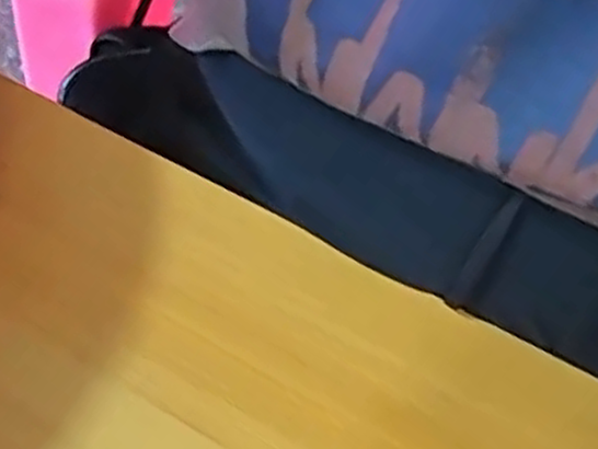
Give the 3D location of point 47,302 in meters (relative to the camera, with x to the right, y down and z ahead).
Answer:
(-0.073, 0.023, 0.234)

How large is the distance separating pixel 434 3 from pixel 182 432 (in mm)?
124

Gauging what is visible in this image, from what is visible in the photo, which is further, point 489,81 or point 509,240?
point 509,240

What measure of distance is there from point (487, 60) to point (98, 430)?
13.4 cm

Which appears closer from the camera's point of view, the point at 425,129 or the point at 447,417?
the point at 425,129

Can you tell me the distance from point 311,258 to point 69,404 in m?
0.082

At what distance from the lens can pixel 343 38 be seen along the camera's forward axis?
0.693 ft

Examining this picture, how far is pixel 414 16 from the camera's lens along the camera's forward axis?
0.648 feet

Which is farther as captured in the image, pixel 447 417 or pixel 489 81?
pixel 447 417

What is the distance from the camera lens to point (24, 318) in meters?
0.230

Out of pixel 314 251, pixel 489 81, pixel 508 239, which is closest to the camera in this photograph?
pixel 489 81

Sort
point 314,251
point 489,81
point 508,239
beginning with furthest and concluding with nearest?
point 314,251, point 508,239, point 489,81

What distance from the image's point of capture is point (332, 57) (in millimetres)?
215

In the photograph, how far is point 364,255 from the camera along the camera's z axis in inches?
9.91

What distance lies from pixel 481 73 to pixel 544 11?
0.018 m

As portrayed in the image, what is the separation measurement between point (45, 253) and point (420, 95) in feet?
0.386

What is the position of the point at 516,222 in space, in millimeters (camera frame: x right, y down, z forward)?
(56, 0, 222)

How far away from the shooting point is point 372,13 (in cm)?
20.4

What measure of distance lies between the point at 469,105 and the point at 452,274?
54 millimetres

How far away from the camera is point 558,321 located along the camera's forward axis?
0.760 ft

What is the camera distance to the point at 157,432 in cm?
21.7

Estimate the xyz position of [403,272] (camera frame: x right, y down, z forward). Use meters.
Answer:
(0.030, 0.014, 0.245)

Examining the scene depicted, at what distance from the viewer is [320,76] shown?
21.8cm
